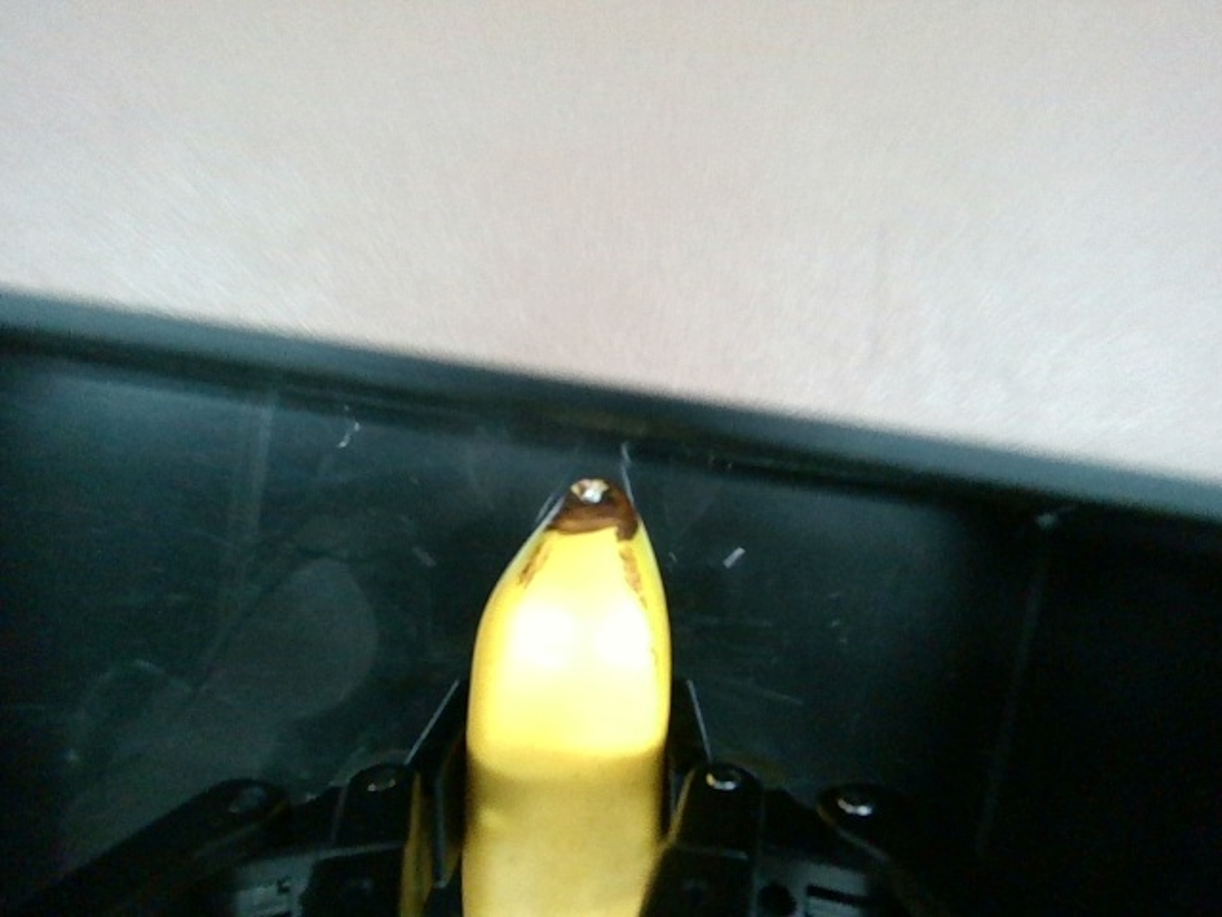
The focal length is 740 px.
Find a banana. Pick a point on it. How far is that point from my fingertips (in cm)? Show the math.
Where the fingertips would meet: pixel (570, 746), depth ≈ 16.4 cm
Banana: pixel (569, 667), depth ≈ 12.4 cm
Forward = object depth − fingertip depth = 12.4 − 16.4 = -4.0 cm
Right of the fingertips ≈ 0.2 cm
Down from the fingertips ≈ -2.9 cm
Straight-line distance = √(forward² + right² + down²) = √((-4.0)² + 0.2² + (-2.9)²) = 4.9 cm
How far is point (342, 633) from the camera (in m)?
0.185
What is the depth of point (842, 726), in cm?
18.9
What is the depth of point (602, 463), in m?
0.182
